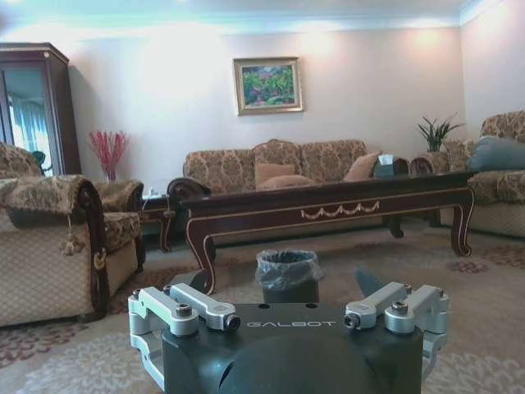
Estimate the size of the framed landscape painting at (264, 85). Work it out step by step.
Actual size ≈ 77.8 cm
Edges: (235, 87), (300, 83)
Size in pixels = √((300 − 235)² + (87 − 83)²) = 65 px
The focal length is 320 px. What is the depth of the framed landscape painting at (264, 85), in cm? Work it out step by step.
Depth = focal length × actual size ÷ size in pixels = 320 × 77.8 ÷ 65 = 383.0 cm
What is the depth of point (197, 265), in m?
2.34
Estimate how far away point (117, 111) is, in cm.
360.2
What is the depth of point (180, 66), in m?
3.69
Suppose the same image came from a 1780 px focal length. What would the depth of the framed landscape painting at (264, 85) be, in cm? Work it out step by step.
Depth = focal length × actual size ÷ size in pixels = 1780 × 77.8 ÷ 65 = 2130.5 cm
